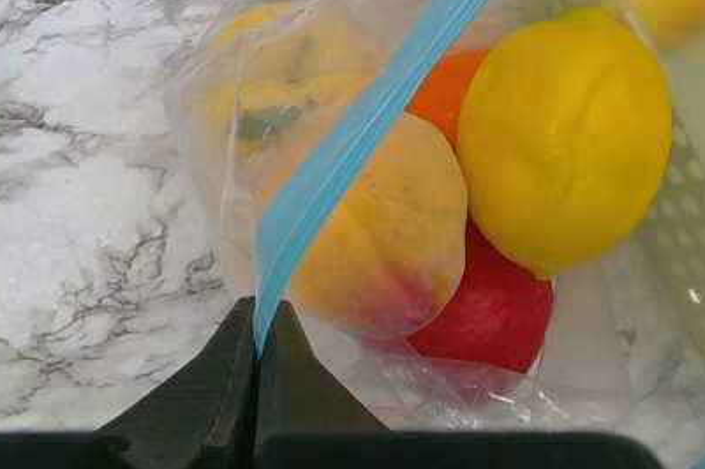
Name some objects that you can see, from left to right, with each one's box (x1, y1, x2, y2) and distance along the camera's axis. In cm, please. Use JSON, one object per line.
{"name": "yellow toy fruit", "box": [212, 2, 382, 83], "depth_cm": 27.1}
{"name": "yellow toy fruit", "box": [252, 113, 467, 337], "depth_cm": 21.0}
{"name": "red toy fruit", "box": [407, 222, 553, 374], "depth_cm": 24.4}
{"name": "orange toy fruit", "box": [407, 49, 488, 148], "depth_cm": 24.8}
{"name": "yellow lemon", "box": [456, 9, 672, 277], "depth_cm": 20.5}

